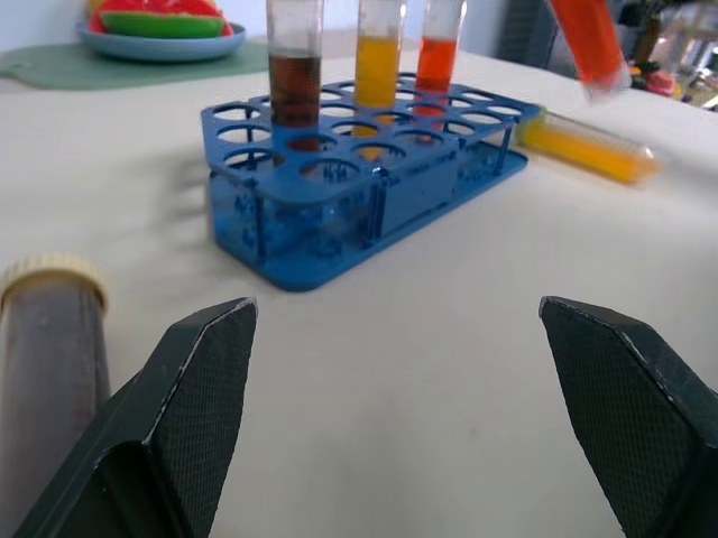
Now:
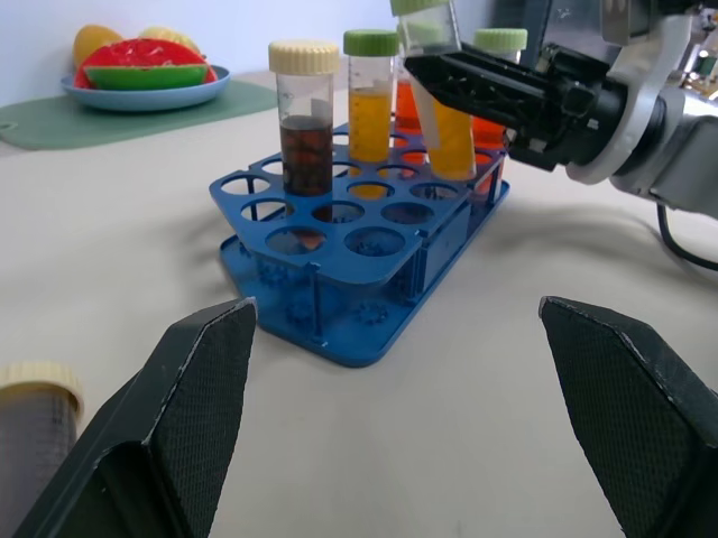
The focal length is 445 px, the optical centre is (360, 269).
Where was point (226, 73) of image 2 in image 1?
[242, 29]
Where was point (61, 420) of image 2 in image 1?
[87, 317]
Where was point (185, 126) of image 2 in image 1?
[199, 78]
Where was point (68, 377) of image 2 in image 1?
[93, 276]
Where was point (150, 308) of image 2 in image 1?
[167, 234]
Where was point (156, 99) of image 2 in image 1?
[170, 48]
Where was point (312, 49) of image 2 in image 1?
out of view
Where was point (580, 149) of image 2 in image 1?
moved
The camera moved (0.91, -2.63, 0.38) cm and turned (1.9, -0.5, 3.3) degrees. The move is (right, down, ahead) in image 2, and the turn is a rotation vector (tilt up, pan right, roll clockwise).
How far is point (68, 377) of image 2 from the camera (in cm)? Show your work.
In image 1: (93, 276)
Lens distortion: small
With the camera's turn undone = (93, 276) rotated by (-1.9, 0.5, -3.3) degrees = (99, 306)
Parallax in y = 306 - 377 = -71 px
Pixels from centre = 306 - 269 = 37 px
Depth = (focal length * move down - pixels from centre * move ahead) / parallax = (445 * (-2.63) - 37 * 0.38) / (-71) = (-1170.35 - 14.06) / (-71) = -1184.41 / (-71) = 16.7 cm
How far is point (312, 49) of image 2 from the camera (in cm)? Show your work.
In image 1: out of view, so can't triangulate
Depth ≈ 20.8 cm
